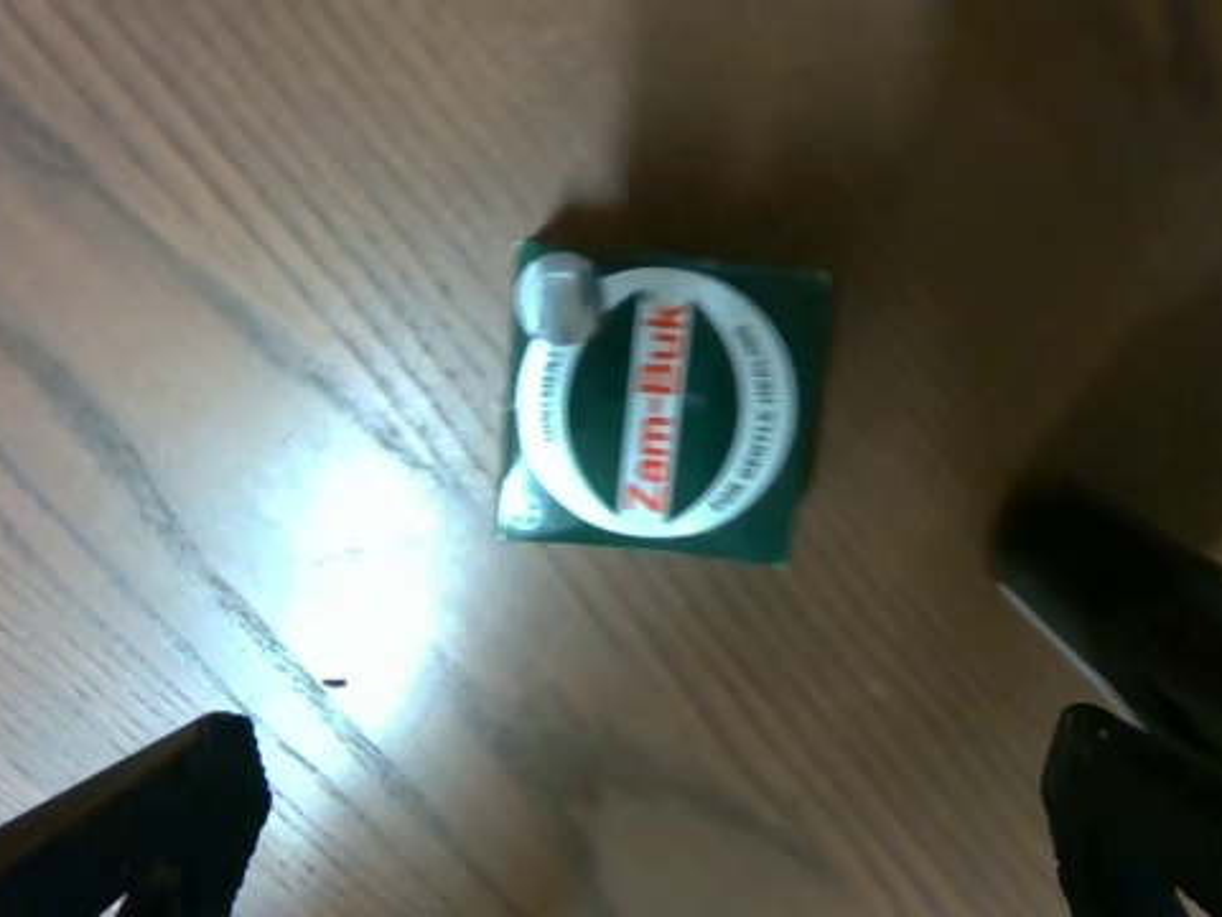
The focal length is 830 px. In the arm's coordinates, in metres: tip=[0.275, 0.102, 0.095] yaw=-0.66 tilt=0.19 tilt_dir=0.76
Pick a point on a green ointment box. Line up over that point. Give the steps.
Green ointment box: at (660, 429)
Where the gripper would land: (618, 521)
Gap right in the image ≈ 0.009 m
Gap up in the image ≈ 0.020 m
Image right, in the arm's axes = (cos(yaw), sin(yaw)) = (cos(-0.66), sin(-0.66)) = (0.790, -0.613)
Image up, in the arm's axes = (-sin(yaw), cos(yaw)) = (0.613, 0.790)
Move = gap right × image right + gap up × image up = 0.009 × (0.790, -0.613) + 0.020 × (0.613, 0.790) = (0.019, 0.010) m
Goal = tip + move = (0.275, 0.102) + (0.019, 0.010) = (0.294, 0.112) m
Length of the move = √(0.019² + 0.010²) = 0.021 m
Already lined up (within 0.02 m)? 0.021 ≥ 0.02, so no
